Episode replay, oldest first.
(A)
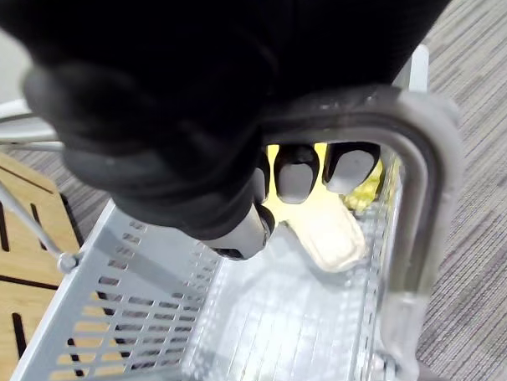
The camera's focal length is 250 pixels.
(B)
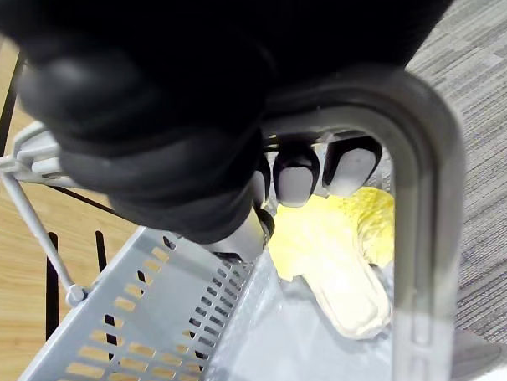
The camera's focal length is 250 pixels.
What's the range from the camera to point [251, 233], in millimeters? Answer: 94
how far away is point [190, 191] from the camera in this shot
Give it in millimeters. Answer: 60
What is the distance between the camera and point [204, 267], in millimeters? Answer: 284
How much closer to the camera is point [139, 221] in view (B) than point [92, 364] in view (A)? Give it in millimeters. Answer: 163
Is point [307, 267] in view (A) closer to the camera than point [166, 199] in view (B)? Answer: no
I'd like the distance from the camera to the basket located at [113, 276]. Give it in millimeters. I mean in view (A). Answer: 246
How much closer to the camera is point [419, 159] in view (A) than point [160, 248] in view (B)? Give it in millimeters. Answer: 178
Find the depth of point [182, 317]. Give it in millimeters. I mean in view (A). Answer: 330
